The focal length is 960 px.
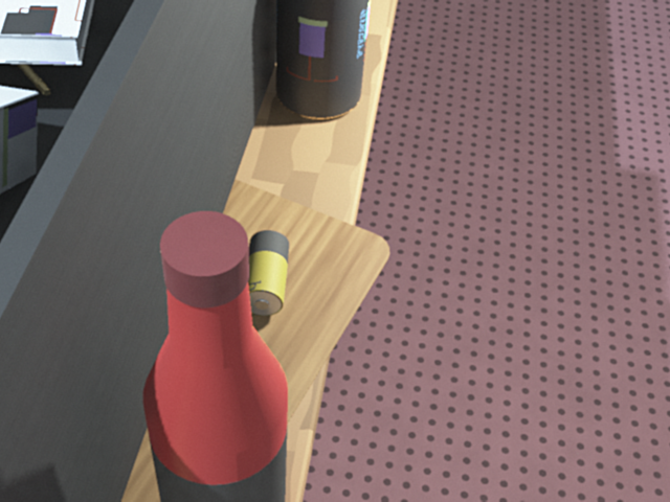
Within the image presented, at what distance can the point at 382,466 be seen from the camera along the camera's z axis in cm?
131.9

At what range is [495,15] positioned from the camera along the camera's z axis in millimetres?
2046

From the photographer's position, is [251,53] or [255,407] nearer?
[255,407]

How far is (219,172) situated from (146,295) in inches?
5.90

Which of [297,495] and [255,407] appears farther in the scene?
[297,495]

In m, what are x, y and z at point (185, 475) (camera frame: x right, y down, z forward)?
(-0.061, 0.092, 0.392)

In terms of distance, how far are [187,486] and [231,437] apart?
42 millimetres

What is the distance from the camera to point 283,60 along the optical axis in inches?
27.37

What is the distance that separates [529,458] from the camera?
1340mm

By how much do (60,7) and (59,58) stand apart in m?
0.039

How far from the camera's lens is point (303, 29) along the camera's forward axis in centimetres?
66.2

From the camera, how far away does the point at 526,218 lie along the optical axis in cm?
165.0

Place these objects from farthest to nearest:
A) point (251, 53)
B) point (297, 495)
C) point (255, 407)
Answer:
point (251, 53) > point (297, 495) > point (255, 407)

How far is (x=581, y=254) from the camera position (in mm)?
1601

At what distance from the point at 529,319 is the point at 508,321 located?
3.4cm

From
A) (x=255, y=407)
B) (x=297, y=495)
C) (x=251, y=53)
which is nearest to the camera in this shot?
(x=255, y=407)

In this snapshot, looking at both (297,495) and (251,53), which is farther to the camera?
(251,53)

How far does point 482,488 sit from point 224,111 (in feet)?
2.811

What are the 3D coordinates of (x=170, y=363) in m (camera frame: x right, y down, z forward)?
(-0.063, 0.043, 0.364)

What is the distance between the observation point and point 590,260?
159.2cm

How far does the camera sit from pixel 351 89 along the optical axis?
710mm

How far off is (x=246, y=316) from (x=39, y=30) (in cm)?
37.9

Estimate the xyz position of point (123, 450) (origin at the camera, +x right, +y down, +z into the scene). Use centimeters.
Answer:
(-11.0, 10.4, 49.6)
